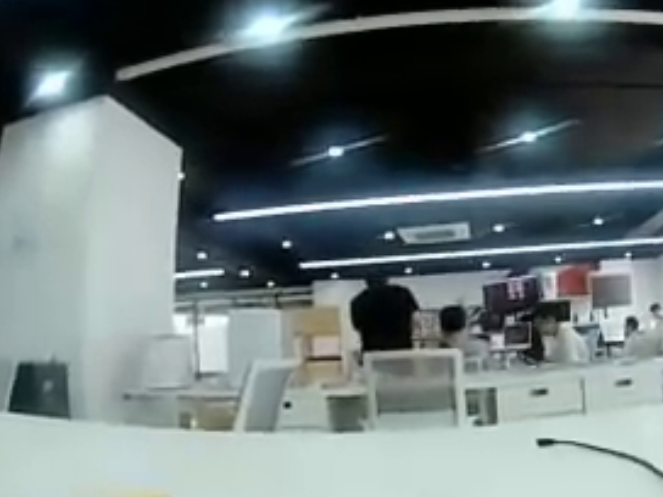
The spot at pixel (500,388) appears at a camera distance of 7.2 feet.
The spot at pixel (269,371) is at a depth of 5.5 feet.
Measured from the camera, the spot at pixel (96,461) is 2.4 feet away.
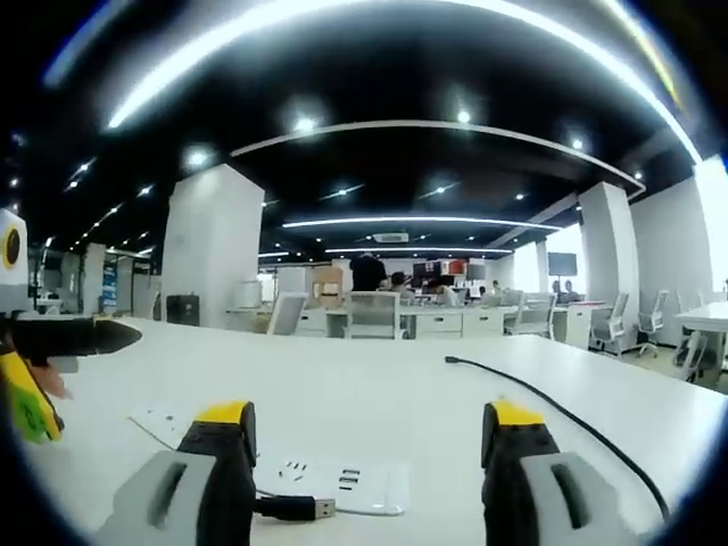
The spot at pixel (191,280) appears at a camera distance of 7.3 feet.
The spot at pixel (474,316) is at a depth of 6.4 feet.
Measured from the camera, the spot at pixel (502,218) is 16.2 feet away.
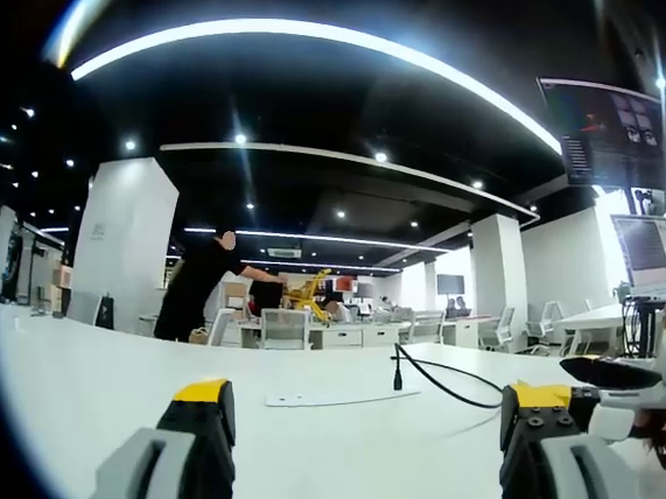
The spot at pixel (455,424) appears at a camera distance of 0.8 feet.
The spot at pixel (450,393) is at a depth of 0.8 feet.
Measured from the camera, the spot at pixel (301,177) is 12.0 feet away.
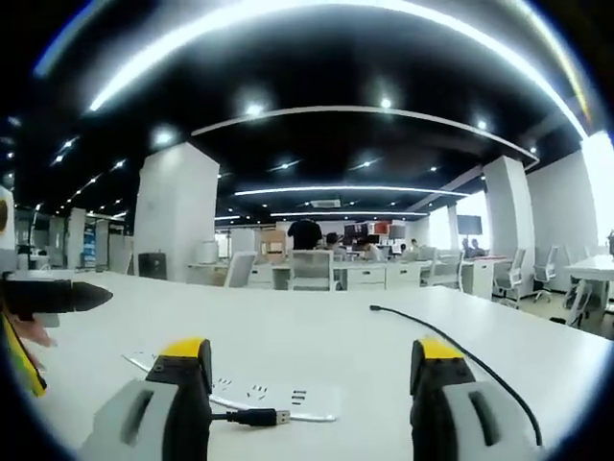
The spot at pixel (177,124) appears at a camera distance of 7.8 feet.
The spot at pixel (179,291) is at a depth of 2.2 feet.
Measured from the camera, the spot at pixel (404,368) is 0.7 feet away.
